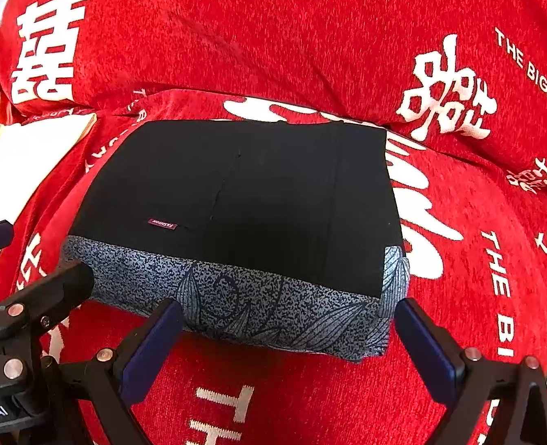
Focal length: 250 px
### Which is nearest the camera out of point x=255, y=104 and point x=292, y=360?
Point x=292, y=360.

### i need the depth for point x=223, y=389
About 5.8 in.

### Which of these two is further from the camera: point x=385, y=258, point x=498, y=271?
Point x=498, y=271.

### Using depth, how far is point x=255, y=104 from point x=126, y=200?
About 10.7 in.

